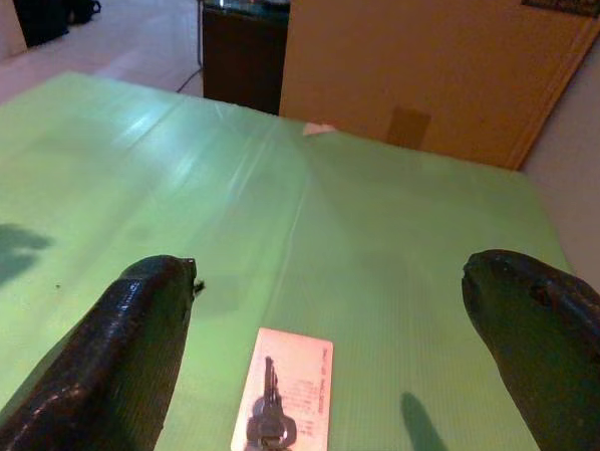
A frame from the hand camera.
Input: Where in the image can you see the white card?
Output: (289, 396)
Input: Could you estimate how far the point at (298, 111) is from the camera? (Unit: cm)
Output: 52.3cm or so.
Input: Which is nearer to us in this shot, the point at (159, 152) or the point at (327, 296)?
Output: That's the point at (327, 296).
